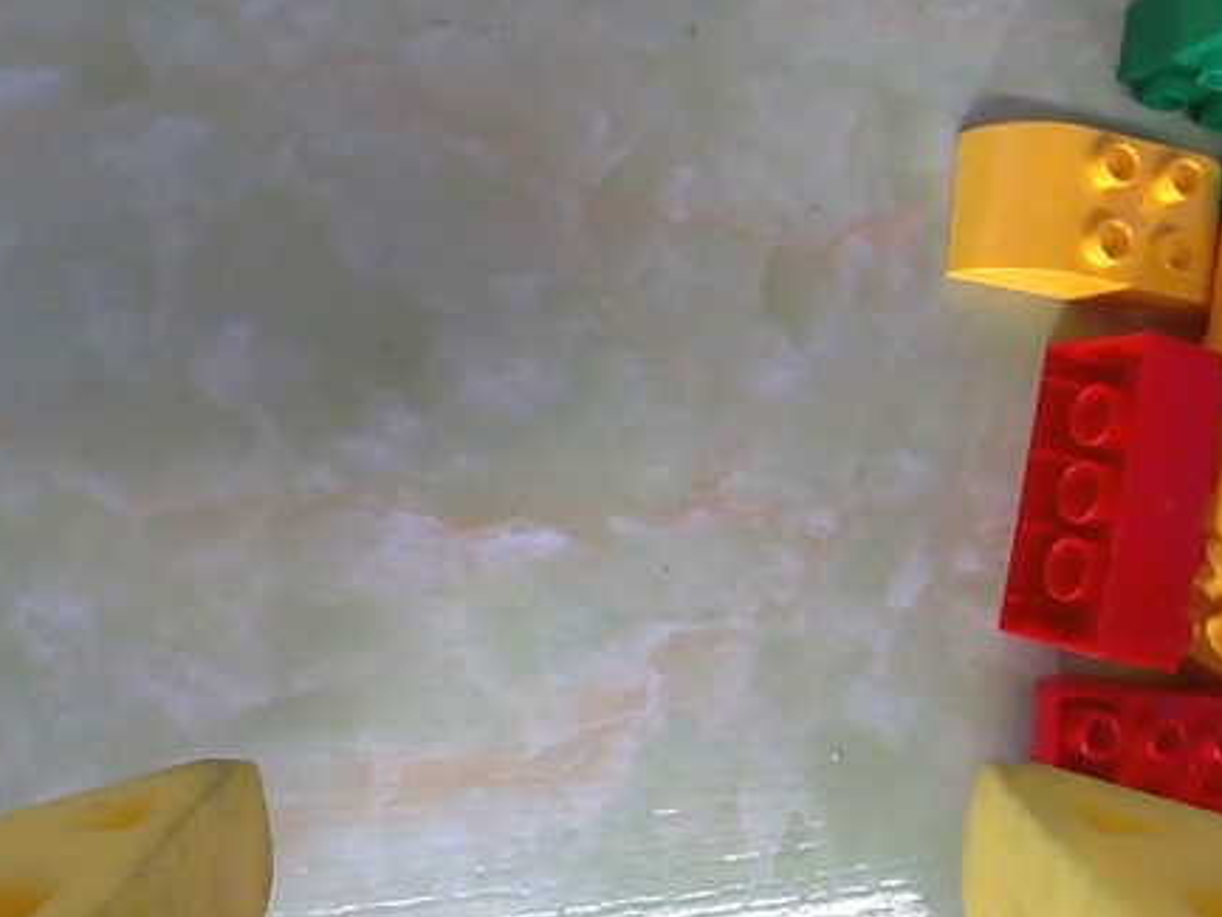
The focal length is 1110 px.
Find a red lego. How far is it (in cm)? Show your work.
Position in the image: (1130, 410)
Endpoints: (1092, 652), (1142, 335)
Size in pixels = sqrt((1142 - 1092)^2 + (652 - 335)^2) = 321 px
Physical size: about 6.3 cm
Distance = focal length * physical size / size in pixels = 1110 * 6.3 / 321 = 21.8 cm
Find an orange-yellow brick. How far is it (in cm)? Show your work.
Position in the image: (1068, 213)
Endpoints: (954, 199), (1217, 227)
Size in pixels = sqrt((1217 - 954)^2 + (227 - 199)^2) = 264 px
Physical size: about 5.6 cm
Distance = focal length * physical size / size in pixels = 1110 * 5.6 / 264 = 23.5 cm
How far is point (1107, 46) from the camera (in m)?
0.252
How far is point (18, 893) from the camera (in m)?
0.072
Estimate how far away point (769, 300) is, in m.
0.227
